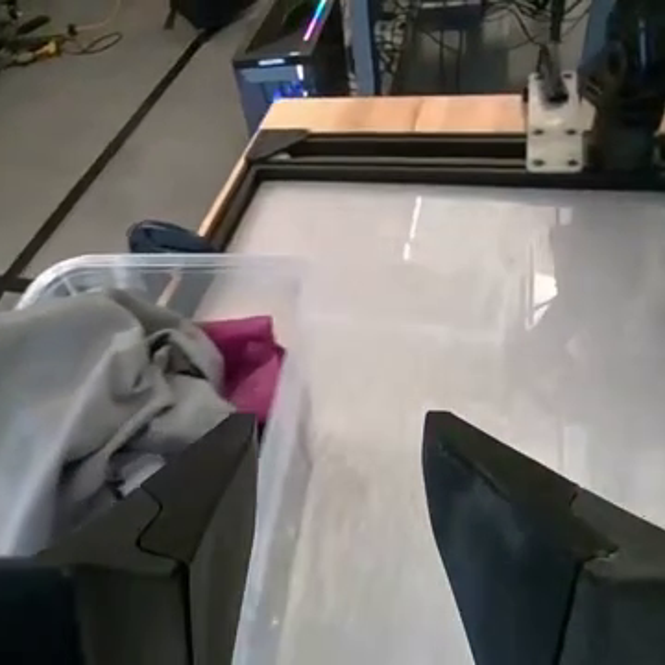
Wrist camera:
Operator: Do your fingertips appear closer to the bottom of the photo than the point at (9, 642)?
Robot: No.
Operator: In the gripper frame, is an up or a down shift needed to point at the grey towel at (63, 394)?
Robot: In the gripper's own frame, the vertical direction toward the grey towel at (63, 394) is down.
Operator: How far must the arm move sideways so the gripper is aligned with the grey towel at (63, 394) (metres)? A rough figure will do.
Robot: Roughly 0.13 m to the left for the grey towel at (63, 394).
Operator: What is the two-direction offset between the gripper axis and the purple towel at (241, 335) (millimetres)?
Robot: To center the purple towel at (241, 335) on the tool axis, the gripper moves 42 mm to the left and 66 mm down.
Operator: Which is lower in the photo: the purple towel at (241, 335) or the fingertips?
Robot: In the photo, the fingertips appear lower than the purple towel at (241, 335).
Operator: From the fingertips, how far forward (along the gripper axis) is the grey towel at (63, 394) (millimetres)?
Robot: Around 177 mm to go.
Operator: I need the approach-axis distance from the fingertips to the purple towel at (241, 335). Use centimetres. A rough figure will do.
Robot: Looks like 24 cm.
